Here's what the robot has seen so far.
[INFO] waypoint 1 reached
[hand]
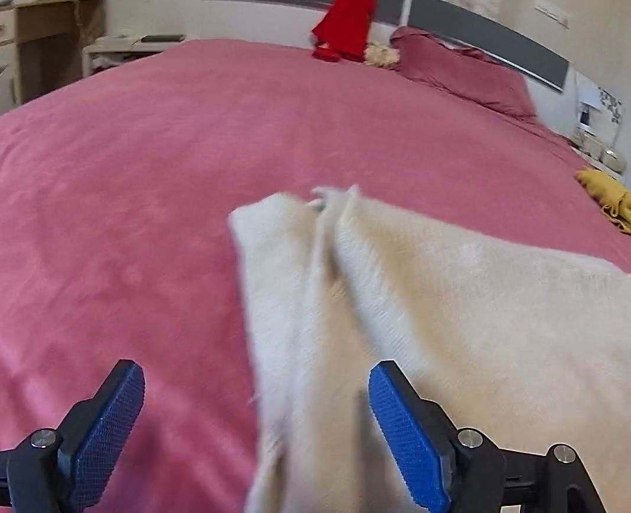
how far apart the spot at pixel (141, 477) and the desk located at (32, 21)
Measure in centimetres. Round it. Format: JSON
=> {"estimate_cm": 207}
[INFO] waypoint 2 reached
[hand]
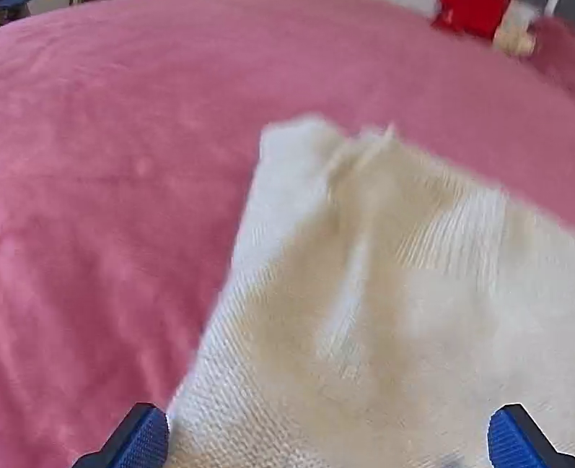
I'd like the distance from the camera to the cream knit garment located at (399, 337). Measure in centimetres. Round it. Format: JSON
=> {"estimate_cm": 17}
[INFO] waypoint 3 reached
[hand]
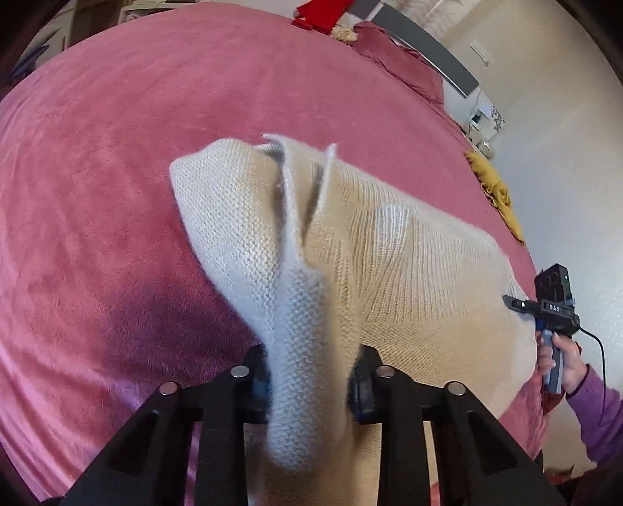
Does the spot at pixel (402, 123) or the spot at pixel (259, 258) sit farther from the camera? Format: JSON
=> {"estimate": "spot at pixel (402, 123)"}
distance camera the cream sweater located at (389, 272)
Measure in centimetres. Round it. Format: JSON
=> {"estimate_cm": 15}
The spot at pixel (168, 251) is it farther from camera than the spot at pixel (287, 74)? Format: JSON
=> {"estimate": false}
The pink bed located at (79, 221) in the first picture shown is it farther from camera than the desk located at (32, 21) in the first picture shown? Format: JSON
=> {"estimate": false}
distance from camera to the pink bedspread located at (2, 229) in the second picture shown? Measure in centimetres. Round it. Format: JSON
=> {"estimate_cm": 20}
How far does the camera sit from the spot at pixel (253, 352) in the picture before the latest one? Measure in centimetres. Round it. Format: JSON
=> {"estimate_cm": 14}
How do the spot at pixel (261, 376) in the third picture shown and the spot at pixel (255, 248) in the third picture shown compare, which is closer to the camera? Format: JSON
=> {"estimate": "spot at pixel (261, 376) in the third picture shown"}
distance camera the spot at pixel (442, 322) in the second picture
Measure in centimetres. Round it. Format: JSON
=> {"estimate_cm": 18}
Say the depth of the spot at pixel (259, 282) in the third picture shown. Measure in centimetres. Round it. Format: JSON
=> {"estimate_cm": 9}
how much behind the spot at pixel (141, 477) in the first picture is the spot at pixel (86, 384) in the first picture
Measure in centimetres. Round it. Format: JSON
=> {"estimate_cm": 2}
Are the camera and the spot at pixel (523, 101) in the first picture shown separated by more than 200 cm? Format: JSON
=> {"estimate": false}
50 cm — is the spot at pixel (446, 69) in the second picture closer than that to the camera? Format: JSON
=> {"estimate": false}
